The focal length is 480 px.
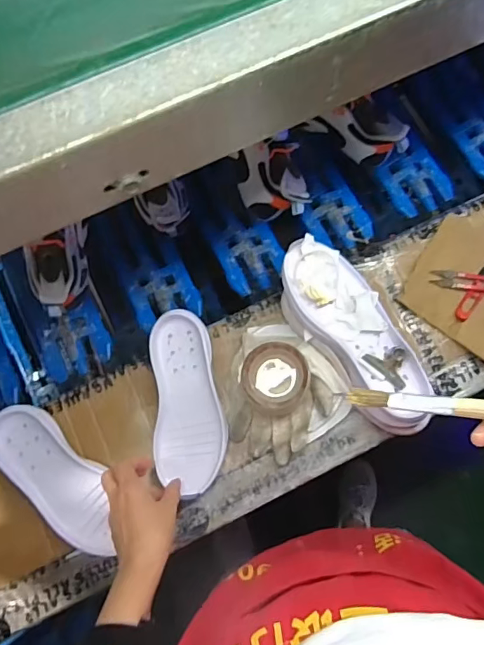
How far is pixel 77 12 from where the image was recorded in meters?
0.32

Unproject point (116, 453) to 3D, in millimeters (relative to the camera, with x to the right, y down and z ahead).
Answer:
(-155, 168, 617)

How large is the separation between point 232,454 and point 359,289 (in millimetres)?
262

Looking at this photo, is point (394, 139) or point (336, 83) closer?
point (336, 83)

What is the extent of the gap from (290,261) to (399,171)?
0.933 feet

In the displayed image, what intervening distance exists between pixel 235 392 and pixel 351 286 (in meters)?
0.20

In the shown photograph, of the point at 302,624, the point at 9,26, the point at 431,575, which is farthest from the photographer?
the point at 431,575

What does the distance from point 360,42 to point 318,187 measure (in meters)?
0.41

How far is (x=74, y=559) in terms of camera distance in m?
0.59

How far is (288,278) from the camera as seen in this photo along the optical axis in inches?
22.62

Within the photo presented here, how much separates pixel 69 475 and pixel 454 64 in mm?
879

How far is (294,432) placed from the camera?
582mm

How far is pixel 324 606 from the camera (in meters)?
0.39

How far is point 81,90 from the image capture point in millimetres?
301

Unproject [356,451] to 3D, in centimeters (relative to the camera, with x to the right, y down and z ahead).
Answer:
(15.0, 16.6, 59.8)

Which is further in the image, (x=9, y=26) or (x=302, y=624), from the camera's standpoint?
(x=302, y=624)

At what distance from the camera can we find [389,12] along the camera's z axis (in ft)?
1.01

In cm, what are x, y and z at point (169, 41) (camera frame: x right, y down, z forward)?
(-4.3, -17.5, 30.6)

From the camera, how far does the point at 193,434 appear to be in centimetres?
59.2

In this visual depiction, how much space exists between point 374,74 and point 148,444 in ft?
1.56

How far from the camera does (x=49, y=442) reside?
611 mm

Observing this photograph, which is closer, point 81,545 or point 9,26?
point 9,26

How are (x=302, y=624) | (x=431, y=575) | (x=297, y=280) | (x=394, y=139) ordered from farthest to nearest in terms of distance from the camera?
(x=394, y=139) > (x=297, y=280) > (x=431, y=575) > (x=302, y=624)
